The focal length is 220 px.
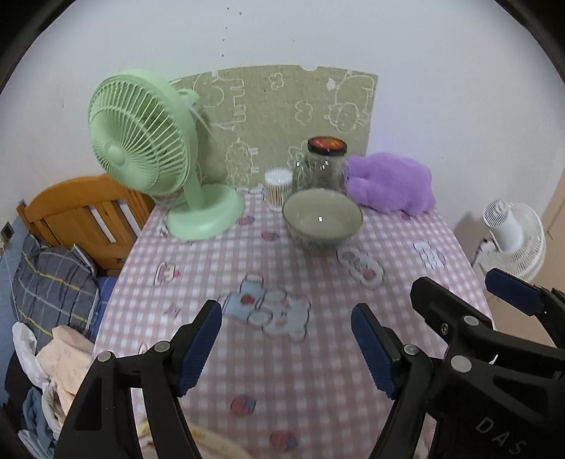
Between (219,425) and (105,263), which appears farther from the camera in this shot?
(105,263)

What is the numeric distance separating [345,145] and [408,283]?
0.263 m

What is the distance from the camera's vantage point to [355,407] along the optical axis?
20.1cm

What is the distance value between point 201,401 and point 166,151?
12.30 inches

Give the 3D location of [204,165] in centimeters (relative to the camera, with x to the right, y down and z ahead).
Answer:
(-19.0, -19.3, 46.3)

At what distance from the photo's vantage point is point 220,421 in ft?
0.622

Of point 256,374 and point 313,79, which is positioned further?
point 313,79

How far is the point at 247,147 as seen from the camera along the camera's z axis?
43.6 cm

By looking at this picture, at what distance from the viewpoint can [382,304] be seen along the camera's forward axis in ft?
0.973

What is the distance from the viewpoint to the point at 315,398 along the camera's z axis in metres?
0.213

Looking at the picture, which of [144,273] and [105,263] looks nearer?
[144,273]

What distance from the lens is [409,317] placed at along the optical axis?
0.278 m

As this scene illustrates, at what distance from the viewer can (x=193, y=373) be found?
0.073 m

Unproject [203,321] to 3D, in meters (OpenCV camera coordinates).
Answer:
(-0.038, 0.035, 0.093)

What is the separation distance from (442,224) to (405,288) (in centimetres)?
23.9

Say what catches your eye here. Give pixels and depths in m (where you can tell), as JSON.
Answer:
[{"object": "green fan", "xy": [155, 155], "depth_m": 0.216}, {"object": "glass jar", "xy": [326, 164]}, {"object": "table", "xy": [317, 371], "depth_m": 0.237}, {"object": "purple plush", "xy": [390, 183], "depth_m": 0.397}]

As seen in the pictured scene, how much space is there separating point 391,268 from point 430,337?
138mm

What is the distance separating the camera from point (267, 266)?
34.8 centimetres
